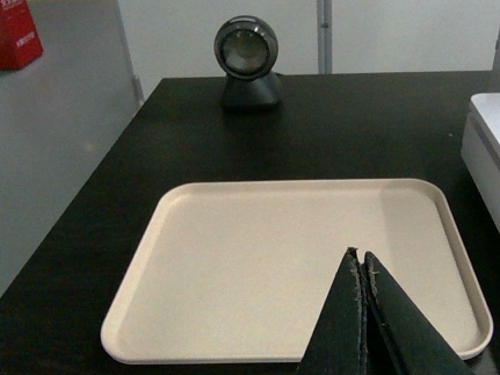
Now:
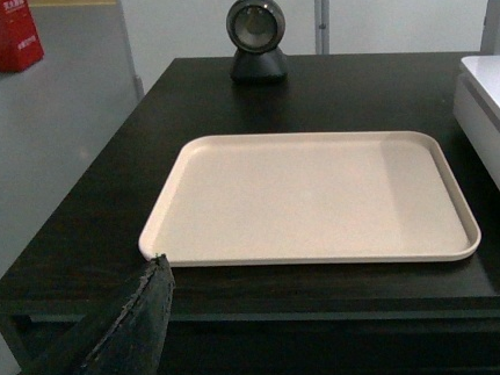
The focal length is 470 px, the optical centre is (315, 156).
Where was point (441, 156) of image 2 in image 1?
[449, 215]
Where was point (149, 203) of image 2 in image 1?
[120, 271]
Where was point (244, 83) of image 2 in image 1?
[234, 111]
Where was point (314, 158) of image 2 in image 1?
[307, 211]
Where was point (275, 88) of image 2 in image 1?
[268, 117]
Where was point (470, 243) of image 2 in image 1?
[481, 337]
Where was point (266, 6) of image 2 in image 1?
[256, 29]
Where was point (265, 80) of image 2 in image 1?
[256, 109]
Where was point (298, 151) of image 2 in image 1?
[289, 202]
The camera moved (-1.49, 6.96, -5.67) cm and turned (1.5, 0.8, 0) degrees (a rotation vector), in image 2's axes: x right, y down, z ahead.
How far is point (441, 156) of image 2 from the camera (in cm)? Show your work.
In image 1: (449, 215)
Lens distortion: small
Corrected for the turn = (449, 215) rotated by (-1.5, -0.8, 0) degrees = (442, 227)
Disparity in y = 227 - 156 = 71 px
Pixels from centre = 227 - 156 = 71 px
Depth = (focal length * move down - pixels from centre * move ahead) / disparity = (470 * 6.96 - 71 * (-5.67)) / 71 = (3271.2 - (-402.57)) / 71 = 3673.77 / 71 = 51.7 cm
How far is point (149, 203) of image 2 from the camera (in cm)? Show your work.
In image 1: (120, 271)
Lens distortion: small
Corrected for the turn = (120, 271) rotated by (-1.5, -0.8, 0) degrees = (111, 285)
Disparity in y = 285 - 203 = 82 px
Pixels from centre = 285 - 156 = 129 px
Depth = (focal length * move down - pixels from centre * move ahead) / disparity = (470 * 6.96 - 129 * (-5.67)) / 82 = (3271.2 - (-731.43)) / 82 = 4002.63 / 82 = 48.8 cm
